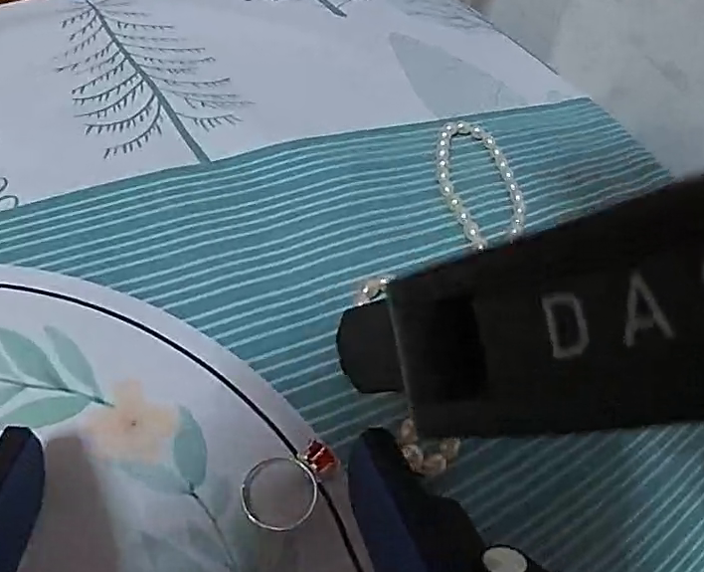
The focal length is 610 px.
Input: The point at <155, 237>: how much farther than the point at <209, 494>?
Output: 4.2 centimetres
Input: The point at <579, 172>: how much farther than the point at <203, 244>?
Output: 8.0 centimetres
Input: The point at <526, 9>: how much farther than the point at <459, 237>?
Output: 14.6 centimetres
